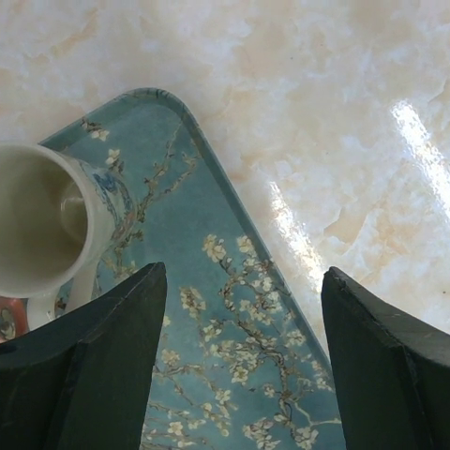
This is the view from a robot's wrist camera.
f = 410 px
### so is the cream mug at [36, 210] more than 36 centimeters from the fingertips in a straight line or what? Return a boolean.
False

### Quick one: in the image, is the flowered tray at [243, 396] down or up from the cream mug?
Down.

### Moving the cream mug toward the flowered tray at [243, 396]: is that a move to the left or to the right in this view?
Right.

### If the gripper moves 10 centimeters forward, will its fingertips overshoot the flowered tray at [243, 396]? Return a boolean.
True

